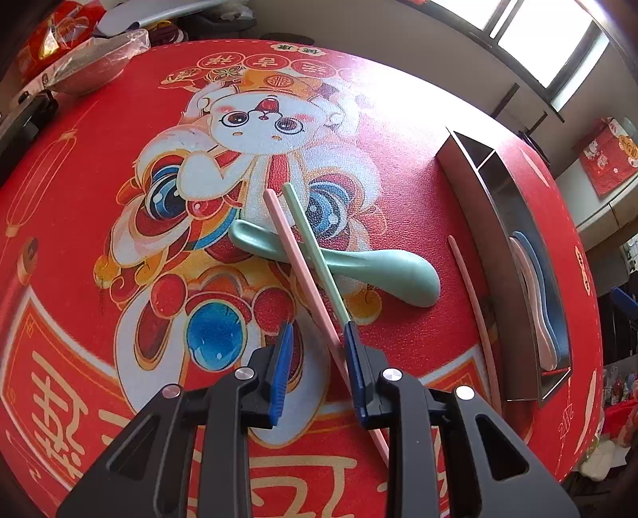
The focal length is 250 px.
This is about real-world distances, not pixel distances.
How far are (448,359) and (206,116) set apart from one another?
11.74 inches

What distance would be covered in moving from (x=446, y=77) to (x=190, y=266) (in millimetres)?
1387

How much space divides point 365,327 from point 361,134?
0.624 ft

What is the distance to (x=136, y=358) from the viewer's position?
0.106 metres

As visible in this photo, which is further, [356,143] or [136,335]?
[356,143]

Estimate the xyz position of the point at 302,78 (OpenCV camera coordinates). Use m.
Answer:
(-0.020, -0.247, 0.256)

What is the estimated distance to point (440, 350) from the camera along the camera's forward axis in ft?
0.488

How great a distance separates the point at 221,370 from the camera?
0.117 meters

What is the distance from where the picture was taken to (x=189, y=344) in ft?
0.388

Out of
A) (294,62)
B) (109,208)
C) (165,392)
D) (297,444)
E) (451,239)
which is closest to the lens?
(165,392)

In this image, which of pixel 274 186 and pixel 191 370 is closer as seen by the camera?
pixel 191 370

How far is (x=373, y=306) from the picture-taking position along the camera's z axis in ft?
0.496

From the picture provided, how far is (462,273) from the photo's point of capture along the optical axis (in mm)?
177

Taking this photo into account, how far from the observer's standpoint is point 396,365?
13.9 cm

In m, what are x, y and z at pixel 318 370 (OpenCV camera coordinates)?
(0.001, 0.059, 0.129)

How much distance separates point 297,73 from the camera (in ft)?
0.858

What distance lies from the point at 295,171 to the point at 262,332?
12.3 centimetres
